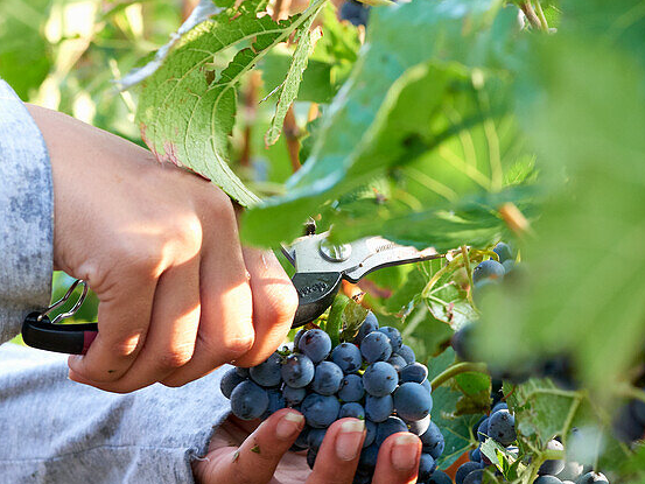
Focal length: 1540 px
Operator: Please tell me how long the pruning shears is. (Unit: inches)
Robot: 8.2 in
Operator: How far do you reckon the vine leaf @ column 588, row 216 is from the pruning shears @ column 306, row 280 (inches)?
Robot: 11.9 in
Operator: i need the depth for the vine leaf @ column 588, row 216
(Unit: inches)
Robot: 18.6 in
